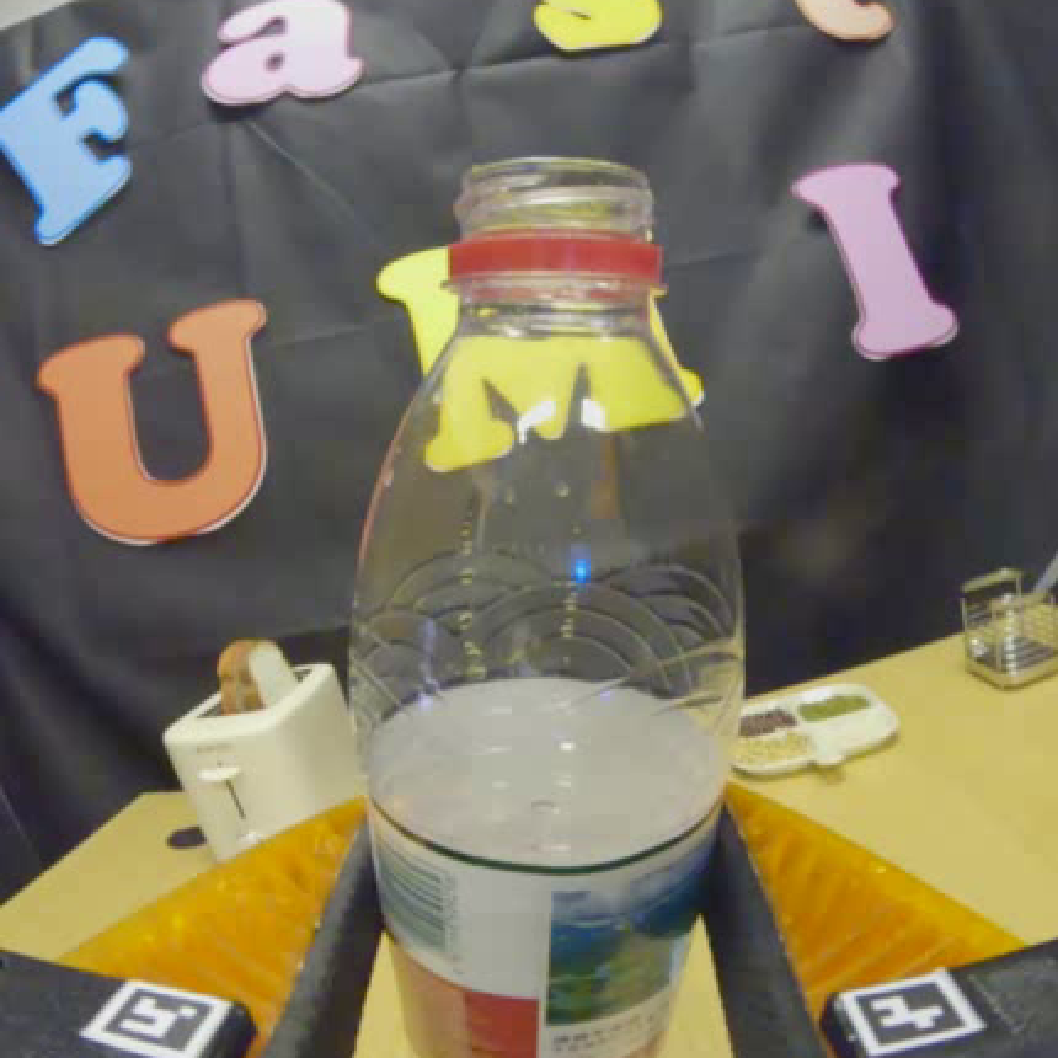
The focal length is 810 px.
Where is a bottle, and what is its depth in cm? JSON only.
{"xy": [549, 542], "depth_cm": 10.0}
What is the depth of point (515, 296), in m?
0.104
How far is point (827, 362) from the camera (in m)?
0.746
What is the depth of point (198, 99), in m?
0.751
